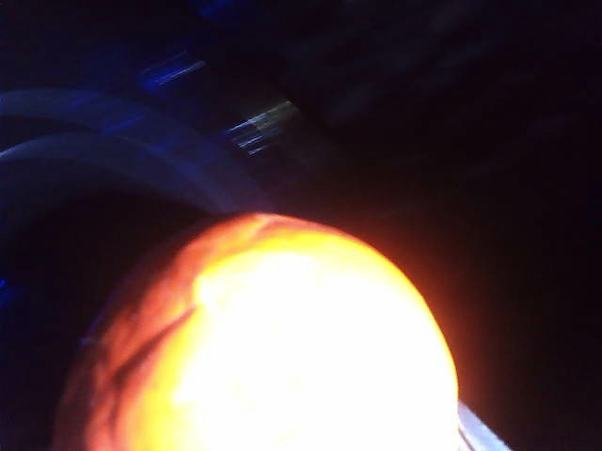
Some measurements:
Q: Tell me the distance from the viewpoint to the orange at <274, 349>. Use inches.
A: Approx. 3.5 inches.
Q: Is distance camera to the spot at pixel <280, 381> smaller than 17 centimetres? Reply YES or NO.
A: YES.
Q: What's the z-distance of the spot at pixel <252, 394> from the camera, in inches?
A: Approx. 3.3 inches.
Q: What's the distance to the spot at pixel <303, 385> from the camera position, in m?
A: Approx. 0.088 metres.
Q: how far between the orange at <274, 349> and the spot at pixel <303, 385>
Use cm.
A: Approx. 0.9 centimetres.
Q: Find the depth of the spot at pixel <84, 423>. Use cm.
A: Approx. 8.9 centimetres.
